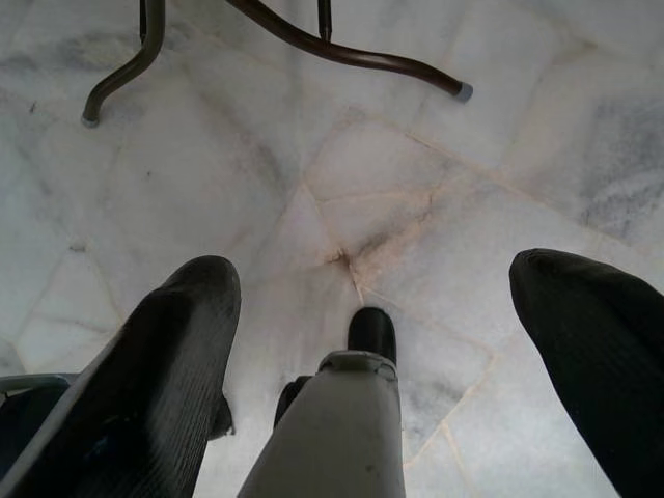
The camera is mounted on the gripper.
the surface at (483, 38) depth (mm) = 646
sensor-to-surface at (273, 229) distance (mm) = 670
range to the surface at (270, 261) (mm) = 667
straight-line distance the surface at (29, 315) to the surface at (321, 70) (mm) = 653
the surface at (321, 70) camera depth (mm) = 677
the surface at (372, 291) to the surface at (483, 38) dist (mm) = 429
